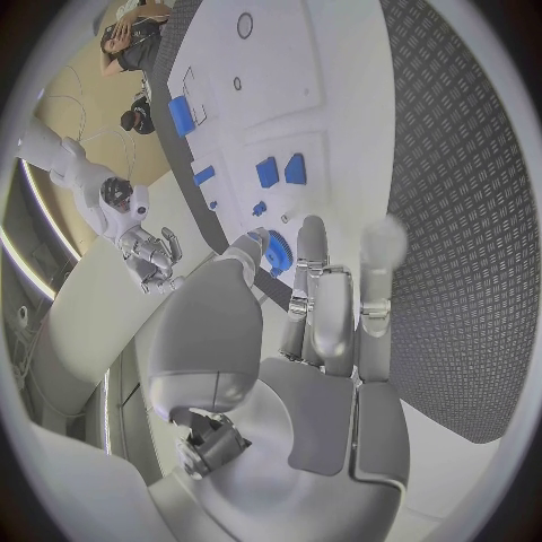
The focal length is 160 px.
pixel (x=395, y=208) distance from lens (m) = 0.10
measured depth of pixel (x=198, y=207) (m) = 0.51
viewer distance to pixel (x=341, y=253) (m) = 0.16
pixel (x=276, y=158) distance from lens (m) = 0.14
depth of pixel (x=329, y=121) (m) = 0.09
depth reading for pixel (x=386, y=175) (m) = 0.09
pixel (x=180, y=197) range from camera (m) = 1.21
